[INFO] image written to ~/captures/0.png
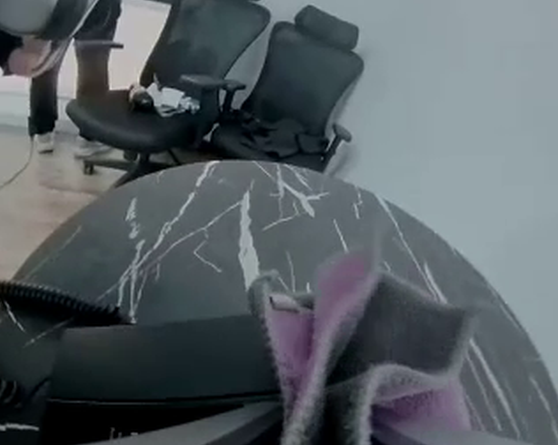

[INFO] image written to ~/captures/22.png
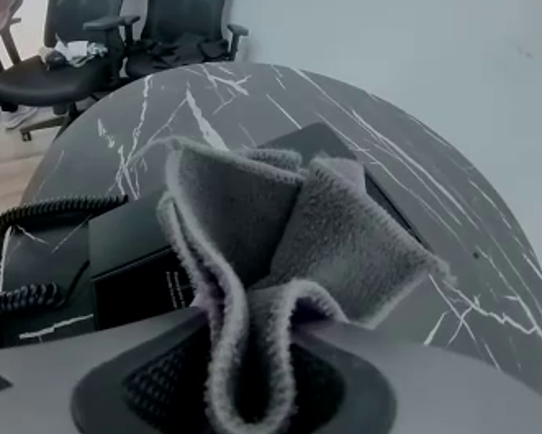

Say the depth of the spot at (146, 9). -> approximately 100.0cm
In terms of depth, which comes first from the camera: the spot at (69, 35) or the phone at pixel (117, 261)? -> the phone at pixel (117, 261)
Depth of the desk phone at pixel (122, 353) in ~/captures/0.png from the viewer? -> approximately 13.2cm
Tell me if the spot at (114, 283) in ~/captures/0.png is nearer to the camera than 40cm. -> yes
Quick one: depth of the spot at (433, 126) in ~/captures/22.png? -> approximately 57.9cm
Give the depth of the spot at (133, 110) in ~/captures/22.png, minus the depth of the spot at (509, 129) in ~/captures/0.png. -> -28.8cm
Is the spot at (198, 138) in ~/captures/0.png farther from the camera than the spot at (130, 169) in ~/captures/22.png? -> yes
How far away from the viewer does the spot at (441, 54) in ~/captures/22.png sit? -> approximately 50.0cm
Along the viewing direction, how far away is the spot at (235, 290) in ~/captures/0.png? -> approximately 25.1cm
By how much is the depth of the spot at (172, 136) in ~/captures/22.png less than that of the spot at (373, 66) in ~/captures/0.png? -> 107.3cm
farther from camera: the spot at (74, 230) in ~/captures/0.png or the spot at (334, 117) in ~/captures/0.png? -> the spot at (334, 117) in ~/captures/0.png
